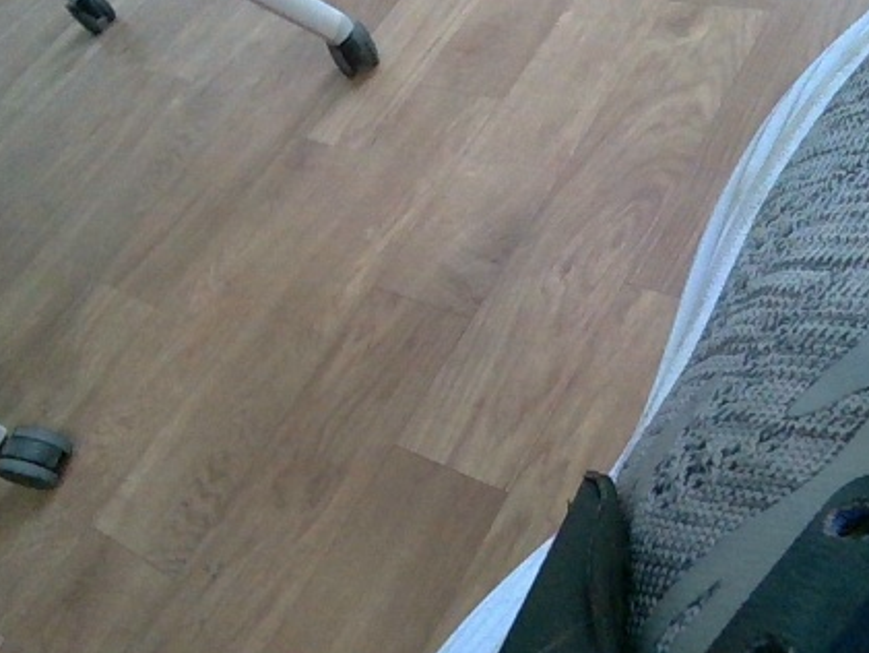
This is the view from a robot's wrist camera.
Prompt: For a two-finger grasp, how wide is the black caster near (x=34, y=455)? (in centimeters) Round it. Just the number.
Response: 6

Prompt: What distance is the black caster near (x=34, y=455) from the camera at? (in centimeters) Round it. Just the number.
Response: 76

